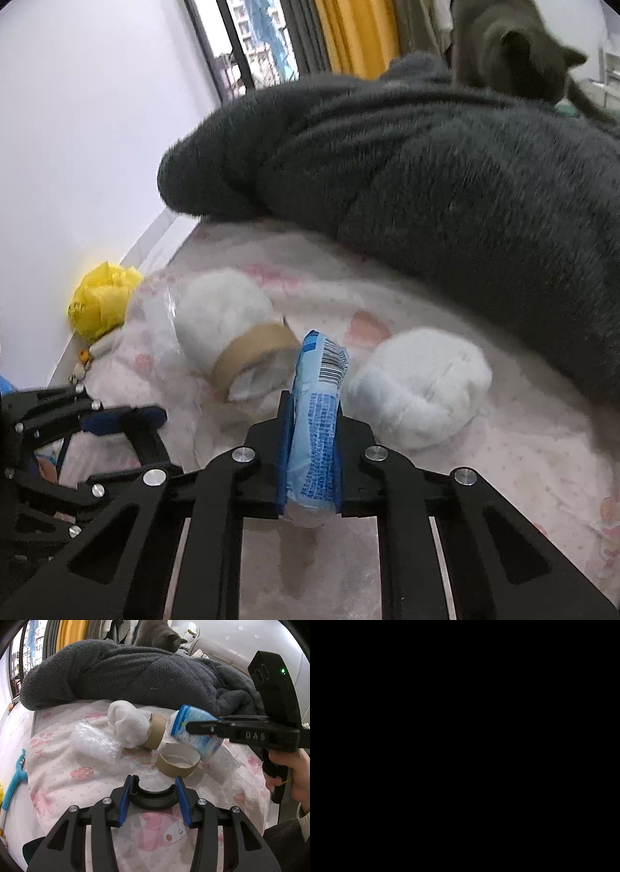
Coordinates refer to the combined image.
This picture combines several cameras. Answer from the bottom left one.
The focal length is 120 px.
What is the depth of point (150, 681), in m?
0.228
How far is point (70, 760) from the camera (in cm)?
11.9
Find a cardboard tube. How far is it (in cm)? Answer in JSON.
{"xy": [156, 734], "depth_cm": 14.6}
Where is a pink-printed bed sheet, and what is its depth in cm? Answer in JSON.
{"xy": [64, 794], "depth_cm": 9.3}
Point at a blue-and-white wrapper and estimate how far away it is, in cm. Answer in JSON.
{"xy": [197, 742], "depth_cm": 15.4}
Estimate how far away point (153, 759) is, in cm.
15.5
